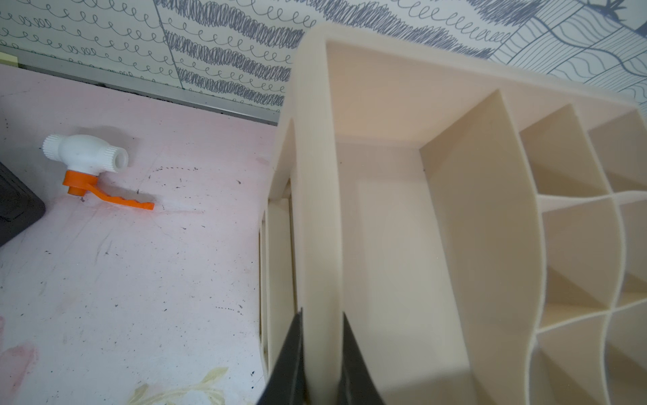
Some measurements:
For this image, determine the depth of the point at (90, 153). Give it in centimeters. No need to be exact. About 26 cm.
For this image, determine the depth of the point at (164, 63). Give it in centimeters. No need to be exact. About 33 cm.
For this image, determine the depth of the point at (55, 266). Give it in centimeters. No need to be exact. About 25 cm.
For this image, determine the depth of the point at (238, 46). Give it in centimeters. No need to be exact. About 30 cm.
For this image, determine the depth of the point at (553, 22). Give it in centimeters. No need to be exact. About 26 cm.
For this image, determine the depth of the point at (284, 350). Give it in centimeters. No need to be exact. About 6 cm.
